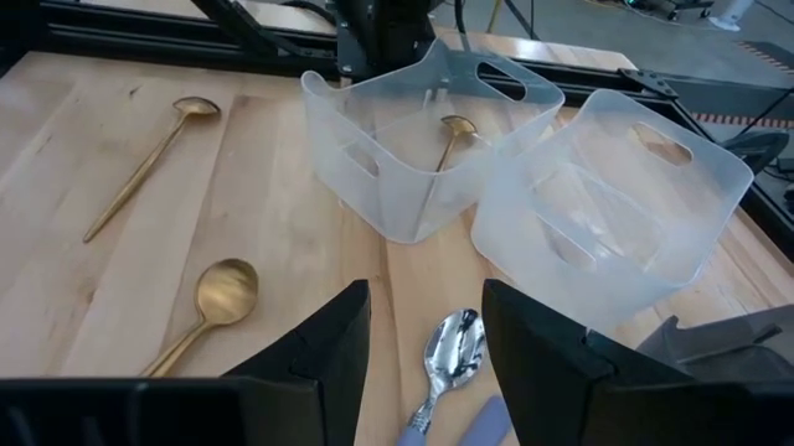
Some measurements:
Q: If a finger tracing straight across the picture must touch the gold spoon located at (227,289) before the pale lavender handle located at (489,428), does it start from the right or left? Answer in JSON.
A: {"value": "left"}
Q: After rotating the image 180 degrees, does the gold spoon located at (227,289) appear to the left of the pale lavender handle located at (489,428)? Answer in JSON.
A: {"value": "no"}
